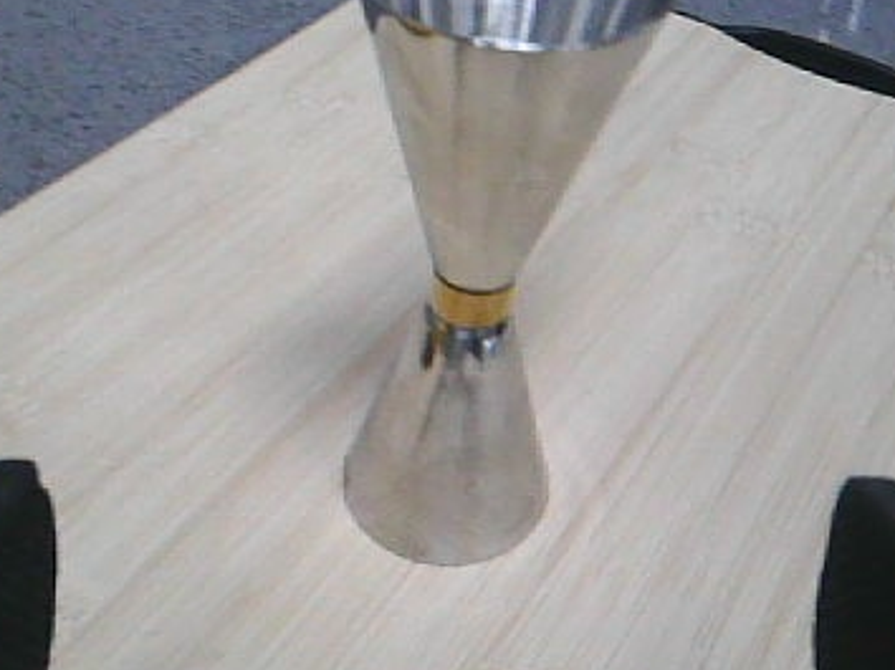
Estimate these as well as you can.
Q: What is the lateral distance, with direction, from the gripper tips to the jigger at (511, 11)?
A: Right by 0.012 meters
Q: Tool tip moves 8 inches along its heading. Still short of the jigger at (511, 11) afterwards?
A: No
